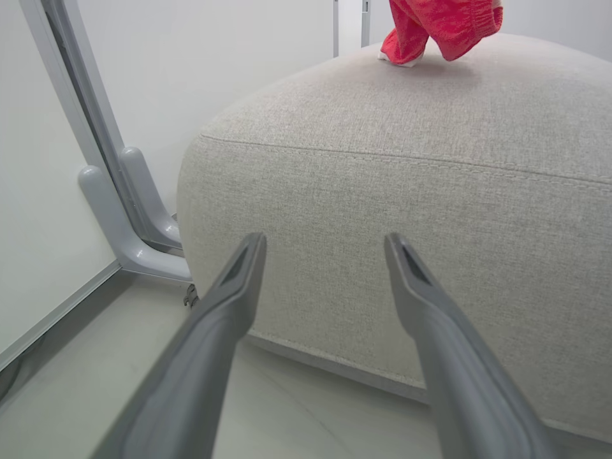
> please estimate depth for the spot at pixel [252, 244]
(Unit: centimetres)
10.0 centimetres
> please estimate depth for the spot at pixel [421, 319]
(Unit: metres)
0.073 metres
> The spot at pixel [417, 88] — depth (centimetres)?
26.7 centimetres
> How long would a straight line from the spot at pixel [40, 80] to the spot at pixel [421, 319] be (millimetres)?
537 millimetres
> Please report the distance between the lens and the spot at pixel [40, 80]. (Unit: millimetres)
403 millimetres
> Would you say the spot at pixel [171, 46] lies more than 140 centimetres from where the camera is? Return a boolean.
false
